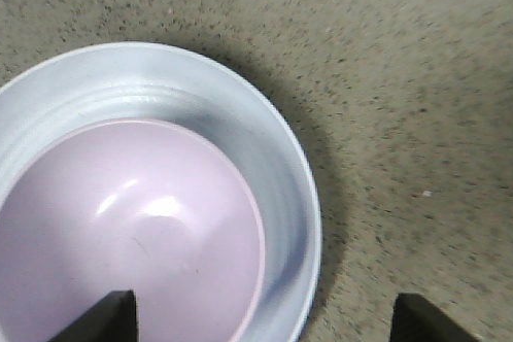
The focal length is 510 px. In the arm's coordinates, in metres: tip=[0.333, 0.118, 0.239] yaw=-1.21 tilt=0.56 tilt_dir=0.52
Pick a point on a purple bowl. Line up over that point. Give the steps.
Purple bowl: pixel (136, 205)
Going straight down, the gripper lands at: (288, 313)
Error right in the picture ≈ -0.085 m
Error up in the picture ≈ 0.056 m
Picture right, in the arm's axes = (cos(yaw), sin(yaw)) = (cos(-1.21), sin(-1.21)) = (0.353, -0.936)
Picture up, in the arm's axes = (-sin(yaw), cos(yaw)) = (0.936, 0.353)
Move = error right × picture right + error up × picture up = -0.085 × (0.353, -0.936) + 0.056 × (0.936, 0.353) = (0.022, 0.099) m
Target = tip + move = (0.333, 0.118) + (0.022, 0.099) = (0.355, 0.217) m
Length of the move = √(0.022² + 0.099²) = 0.101 m
Lined up already (within 0.02 m)? 0.101 ≥ 0.02, so no
